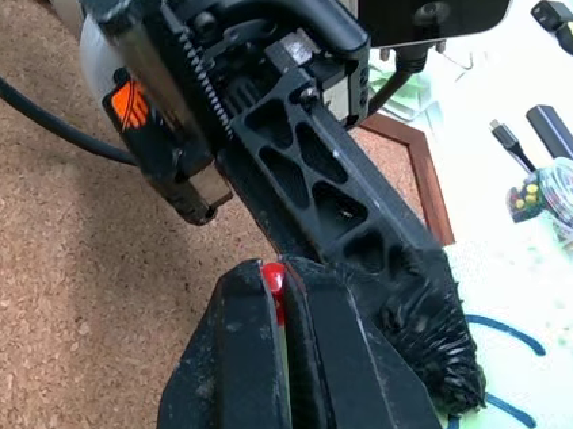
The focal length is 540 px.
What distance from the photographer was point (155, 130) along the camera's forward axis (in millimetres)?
121

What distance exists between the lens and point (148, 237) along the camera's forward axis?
0.662 feet

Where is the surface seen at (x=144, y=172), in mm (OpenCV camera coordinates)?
(-33, -10, 123)

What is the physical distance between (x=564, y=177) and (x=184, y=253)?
28.9 cm

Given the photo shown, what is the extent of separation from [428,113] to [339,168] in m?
0.317

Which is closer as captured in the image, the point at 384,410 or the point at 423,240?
the point at 384,410

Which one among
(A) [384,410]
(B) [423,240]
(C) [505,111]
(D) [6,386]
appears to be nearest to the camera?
(A) [384,410]

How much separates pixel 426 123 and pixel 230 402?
364 mm

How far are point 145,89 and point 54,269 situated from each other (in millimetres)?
95

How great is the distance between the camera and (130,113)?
0.402ft

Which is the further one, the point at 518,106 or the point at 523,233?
the point at 518,106

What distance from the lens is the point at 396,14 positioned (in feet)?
0.489

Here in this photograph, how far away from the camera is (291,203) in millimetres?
111

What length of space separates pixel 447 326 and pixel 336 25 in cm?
6.7

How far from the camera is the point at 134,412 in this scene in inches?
6.45

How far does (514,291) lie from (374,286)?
0.031 meters

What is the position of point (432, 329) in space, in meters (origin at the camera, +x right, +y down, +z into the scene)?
(0.027, 0.022, 0.105)

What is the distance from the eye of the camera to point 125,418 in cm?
16.1

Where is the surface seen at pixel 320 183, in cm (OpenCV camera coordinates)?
(0.7, -0.6, 11.1)

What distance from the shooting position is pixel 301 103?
0.384 feet

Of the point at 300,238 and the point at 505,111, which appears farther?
the point at 505,111

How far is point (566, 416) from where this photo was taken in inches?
4.21

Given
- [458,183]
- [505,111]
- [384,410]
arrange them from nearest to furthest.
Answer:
[384,410] < [458,183] < [505,111]
